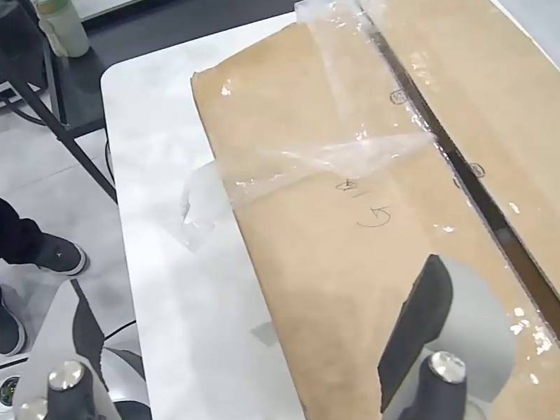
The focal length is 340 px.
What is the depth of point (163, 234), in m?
0.383
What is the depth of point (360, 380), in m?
0.157
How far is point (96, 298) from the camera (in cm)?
103.1
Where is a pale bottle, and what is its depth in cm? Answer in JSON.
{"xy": [59, 23], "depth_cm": 71.2}
